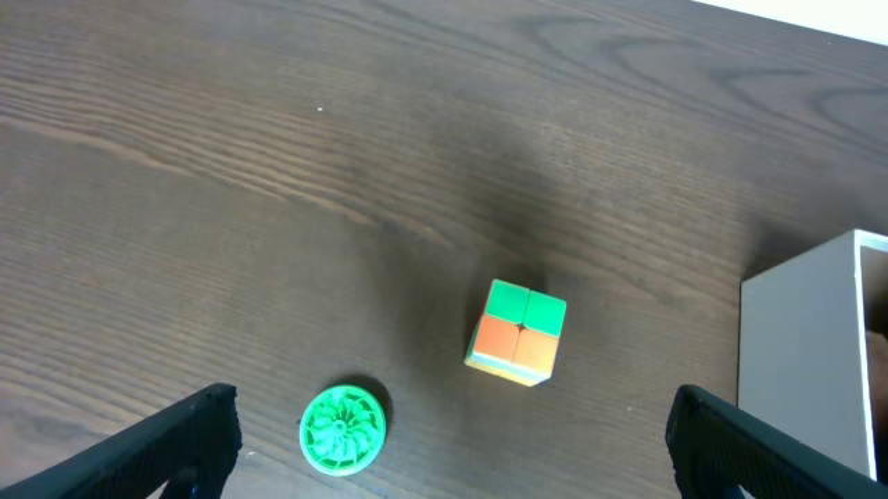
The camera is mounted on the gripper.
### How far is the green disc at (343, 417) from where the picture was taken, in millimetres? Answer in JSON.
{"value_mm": 275}

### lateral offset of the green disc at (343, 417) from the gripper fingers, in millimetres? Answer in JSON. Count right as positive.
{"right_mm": -63}

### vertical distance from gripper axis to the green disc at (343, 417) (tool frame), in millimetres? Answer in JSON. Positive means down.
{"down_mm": 141}

